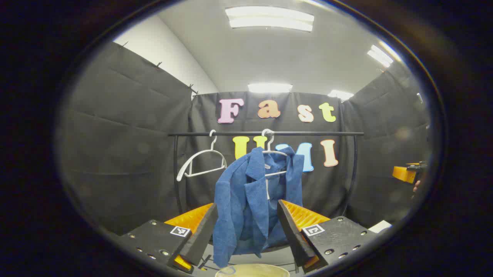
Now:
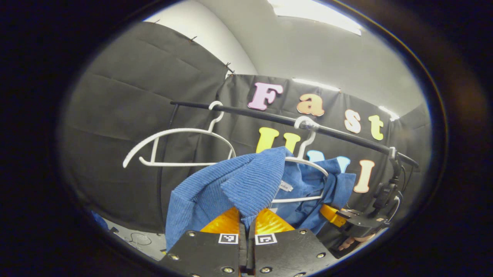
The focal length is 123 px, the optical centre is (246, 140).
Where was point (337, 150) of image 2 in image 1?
[298, 140]
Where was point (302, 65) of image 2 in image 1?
[254, 71]
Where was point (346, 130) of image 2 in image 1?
[300, 122]
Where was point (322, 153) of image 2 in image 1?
[287, 144]
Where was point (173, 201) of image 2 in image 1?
[219, 186]
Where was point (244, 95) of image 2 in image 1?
[212, 113]
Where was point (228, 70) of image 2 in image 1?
[192, 92]
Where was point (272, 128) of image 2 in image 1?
[243, 135]
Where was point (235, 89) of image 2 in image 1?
[204, 109]
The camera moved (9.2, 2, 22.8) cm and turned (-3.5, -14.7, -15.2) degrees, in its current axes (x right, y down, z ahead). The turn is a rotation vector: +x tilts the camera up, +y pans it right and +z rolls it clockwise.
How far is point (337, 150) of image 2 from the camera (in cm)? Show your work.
Match in image 1: (298, 140)
Lens distortion: too large to triangulate
Depth by eye ≈ 73.2 cm
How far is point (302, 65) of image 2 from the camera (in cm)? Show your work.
Match in image 1: (254, 71)
Lens distortion: too large to triangulate
Depth by eye ≈ 198.1 cm
